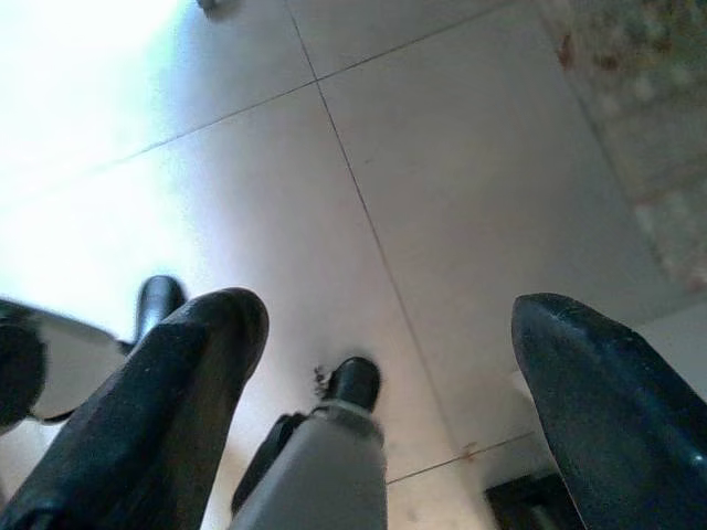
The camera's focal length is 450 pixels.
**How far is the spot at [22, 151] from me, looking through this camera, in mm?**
~689 mm

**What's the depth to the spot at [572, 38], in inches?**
~25.8 in

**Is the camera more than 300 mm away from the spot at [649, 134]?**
yes

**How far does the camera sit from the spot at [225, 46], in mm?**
~666 mm

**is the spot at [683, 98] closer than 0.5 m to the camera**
no

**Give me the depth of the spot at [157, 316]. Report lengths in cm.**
~62.3 cm

